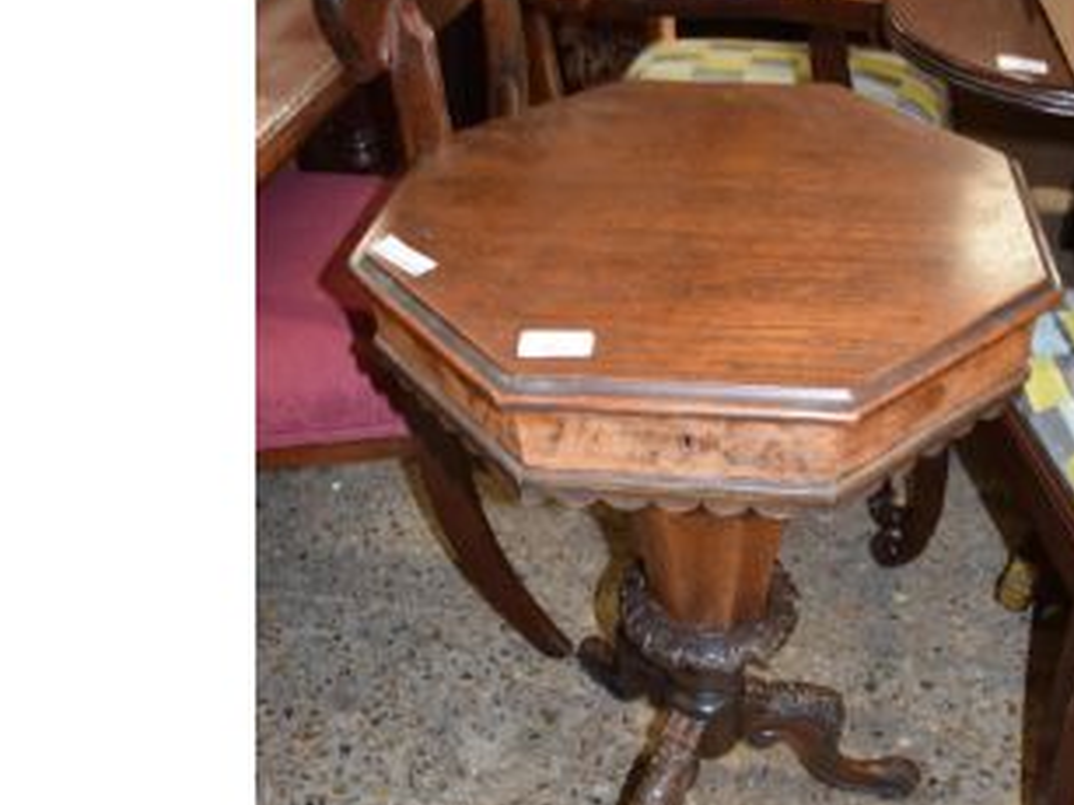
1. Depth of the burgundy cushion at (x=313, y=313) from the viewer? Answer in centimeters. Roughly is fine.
125
